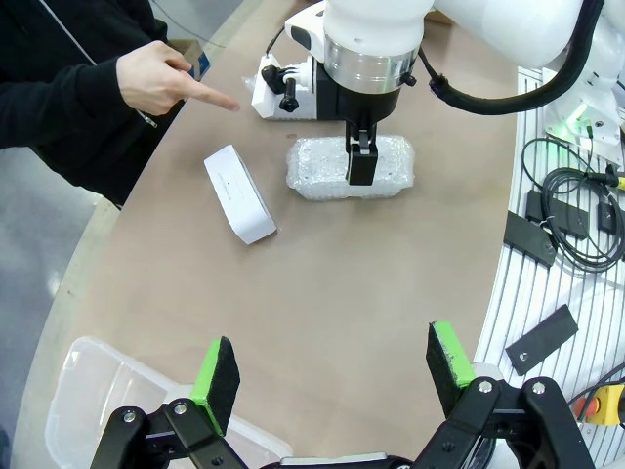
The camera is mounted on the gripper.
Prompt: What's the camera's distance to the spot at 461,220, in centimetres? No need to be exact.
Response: 47 centimetres

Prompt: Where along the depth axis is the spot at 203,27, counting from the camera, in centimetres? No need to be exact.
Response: 205 centimetres

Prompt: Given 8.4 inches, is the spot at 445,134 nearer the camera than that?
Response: no

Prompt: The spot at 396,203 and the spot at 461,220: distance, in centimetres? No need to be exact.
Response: 10 centimetres

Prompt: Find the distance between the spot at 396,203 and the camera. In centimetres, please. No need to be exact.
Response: 50 centimetres

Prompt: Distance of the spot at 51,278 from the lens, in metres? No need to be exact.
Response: 1.55 metres

